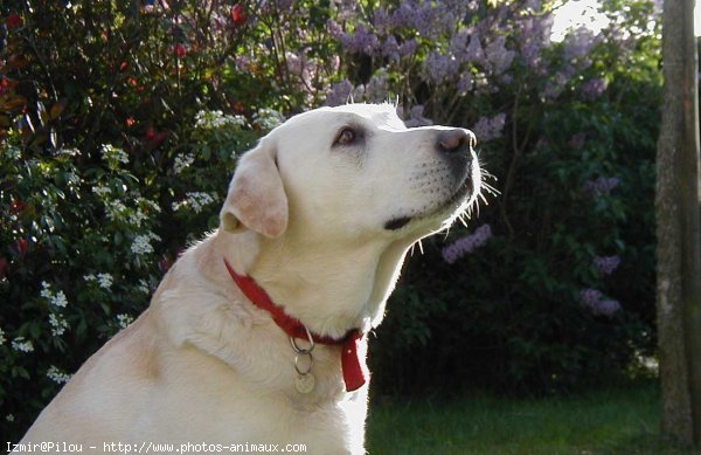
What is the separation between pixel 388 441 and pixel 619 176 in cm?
281

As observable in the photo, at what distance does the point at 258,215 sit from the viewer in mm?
2934

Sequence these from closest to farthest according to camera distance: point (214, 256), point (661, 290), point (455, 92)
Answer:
point (214, 256) < point (661, 290) < point (455, 92)

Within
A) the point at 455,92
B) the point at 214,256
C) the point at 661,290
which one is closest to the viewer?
the point at 214,256

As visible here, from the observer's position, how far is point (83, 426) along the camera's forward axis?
2.98 m

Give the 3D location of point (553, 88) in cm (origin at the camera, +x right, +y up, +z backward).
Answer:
(131, 90, -666)

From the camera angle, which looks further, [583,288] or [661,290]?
[583,288]

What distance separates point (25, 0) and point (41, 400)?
2227 millimetres

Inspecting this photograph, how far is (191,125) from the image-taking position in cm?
586

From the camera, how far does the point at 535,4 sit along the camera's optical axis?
648cm

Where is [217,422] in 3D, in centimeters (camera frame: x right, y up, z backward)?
(-37, -54, -284)

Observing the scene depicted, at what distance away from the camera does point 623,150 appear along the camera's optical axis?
758 centimetres

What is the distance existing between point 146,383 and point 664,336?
10.1 ft

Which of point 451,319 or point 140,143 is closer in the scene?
point 140,143

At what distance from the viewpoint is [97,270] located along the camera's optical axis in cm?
500

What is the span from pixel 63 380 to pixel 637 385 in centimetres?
448

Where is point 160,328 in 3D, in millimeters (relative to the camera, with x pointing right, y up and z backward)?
(-565, -299, -3062)

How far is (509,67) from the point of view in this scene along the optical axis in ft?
22.1

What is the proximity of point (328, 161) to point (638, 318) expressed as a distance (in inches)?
204

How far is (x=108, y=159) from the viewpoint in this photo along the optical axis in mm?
5230

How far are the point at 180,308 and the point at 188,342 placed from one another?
0.13m

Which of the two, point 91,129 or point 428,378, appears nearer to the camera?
point 91,129

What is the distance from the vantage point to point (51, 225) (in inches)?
186
